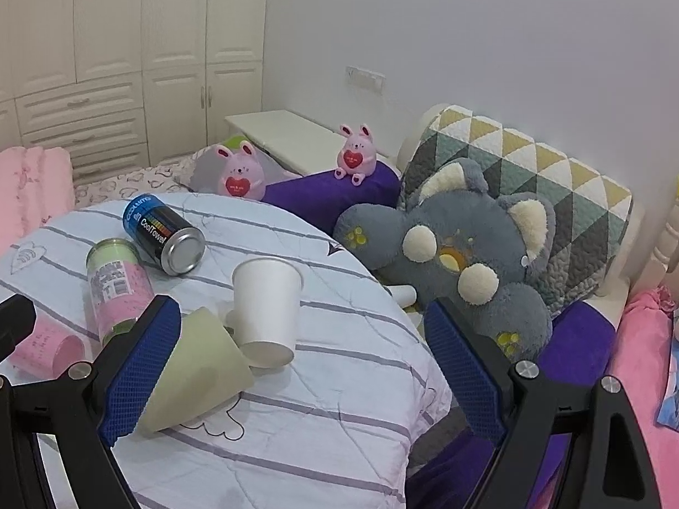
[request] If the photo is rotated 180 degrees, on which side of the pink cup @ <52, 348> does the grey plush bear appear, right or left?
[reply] Left.
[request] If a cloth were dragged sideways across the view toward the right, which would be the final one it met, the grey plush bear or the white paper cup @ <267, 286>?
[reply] The grey plush bear.
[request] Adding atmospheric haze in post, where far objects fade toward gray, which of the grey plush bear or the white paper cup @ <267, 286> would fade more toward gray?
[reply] The grey plush bear.
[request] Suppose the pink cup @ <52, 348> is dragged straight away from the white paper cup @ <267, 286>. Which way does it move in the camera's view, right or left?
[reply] Left.
